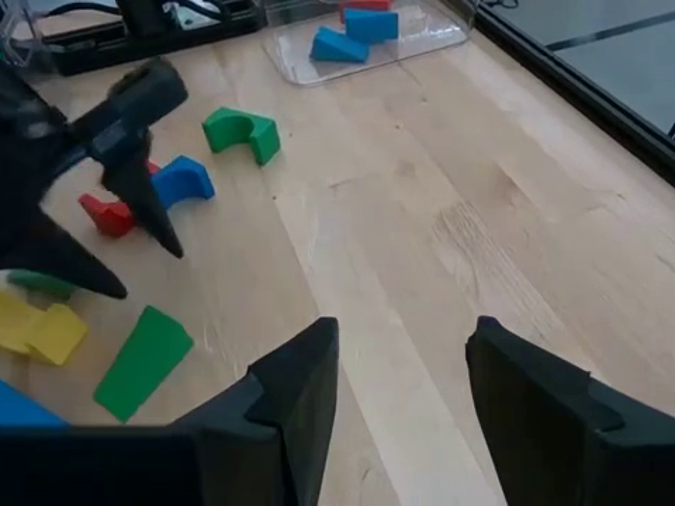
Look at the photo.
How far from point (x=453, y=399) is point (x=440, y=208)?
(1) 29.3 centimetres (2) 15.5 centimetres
2
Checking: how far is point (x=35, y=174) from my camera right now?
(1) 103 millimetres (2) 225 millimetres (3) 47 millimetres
2
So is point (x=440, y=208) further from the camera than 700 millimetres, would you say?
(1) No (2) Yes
1
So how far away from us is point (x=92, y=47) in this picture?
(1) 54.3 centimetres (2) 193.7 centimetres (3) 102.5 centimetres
1
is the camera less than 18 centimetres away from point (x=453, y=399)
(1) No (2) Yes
1
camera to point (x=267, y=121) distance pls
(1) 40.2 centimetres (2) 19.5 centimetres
1
